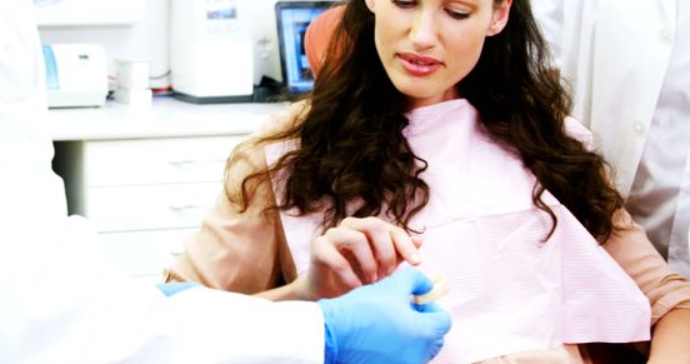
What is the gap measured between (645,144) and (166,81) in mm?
1864

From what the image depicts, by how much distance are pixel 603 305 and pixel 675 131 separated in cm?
35

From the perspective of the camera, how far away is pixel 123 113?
2.98m

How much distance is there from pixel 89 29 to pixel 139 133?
0.68 metres

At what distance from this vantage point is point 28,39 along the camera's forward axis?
110 cm

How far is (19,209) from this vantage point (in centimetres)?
101

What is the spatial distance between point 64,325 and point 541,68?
3.08 ft

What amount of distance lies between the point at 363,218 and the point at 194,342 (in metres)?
0.48

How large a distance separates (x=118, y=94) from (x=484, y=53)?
172cm

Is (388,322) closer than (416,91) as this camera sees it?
Yes

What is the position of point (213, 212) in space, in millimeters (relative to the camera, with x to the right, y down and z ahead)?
(-172, 39, 1598)

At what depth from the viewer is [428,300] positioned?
1302 mm

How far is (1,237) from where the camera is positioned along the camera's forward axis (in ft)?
3.24

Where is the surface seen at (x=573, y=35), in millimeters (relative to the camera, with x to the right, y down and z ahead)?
(352, -227, 1925)

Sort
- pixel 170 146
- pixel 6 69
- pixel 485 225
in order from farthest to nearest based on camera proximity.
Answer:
1. pixel 170 146
2. pixel 485 225
3. pixel 6 69

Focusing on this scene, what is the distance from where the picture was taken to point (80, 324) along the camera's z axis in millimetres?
1031

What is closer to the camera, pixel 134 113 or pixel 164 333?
pixel 164 333

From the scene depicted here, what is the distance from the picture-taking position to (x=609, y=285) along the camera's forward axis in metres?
1.61

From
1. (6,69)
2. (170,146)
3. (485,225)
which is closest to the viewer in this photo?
(6,69)

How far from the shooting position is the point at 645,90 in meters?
1.81

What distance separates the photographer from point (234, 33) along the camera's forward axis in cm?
318

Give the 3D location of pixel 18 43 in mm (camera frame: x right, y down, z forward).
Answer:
(-291, -123, 1070)

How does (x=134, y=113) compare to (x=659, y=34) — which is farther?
(x=134, y=113)
